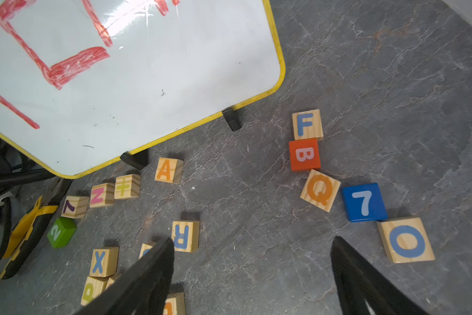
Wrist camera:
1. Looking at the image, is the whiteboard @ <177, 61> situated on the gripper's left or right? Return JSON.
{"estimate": "left"}
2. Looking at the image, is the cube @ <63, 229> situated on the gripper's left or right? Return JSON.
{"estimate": "left"}
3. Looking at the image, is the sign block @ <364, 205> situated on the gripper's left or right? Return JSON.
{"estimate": "right"}
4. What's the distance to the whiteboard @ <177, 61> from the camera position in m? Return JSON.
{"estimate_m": 0.193}
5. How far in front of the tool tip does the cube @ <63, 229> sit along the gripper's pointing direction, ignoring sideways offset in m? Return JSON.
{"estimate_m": 0.124}
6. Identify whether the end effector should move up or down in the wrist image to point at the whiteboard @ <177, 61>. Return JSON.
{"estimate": "up"}
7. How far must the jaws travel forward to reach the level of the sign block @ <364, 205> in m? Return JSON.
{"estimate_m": 0.063}
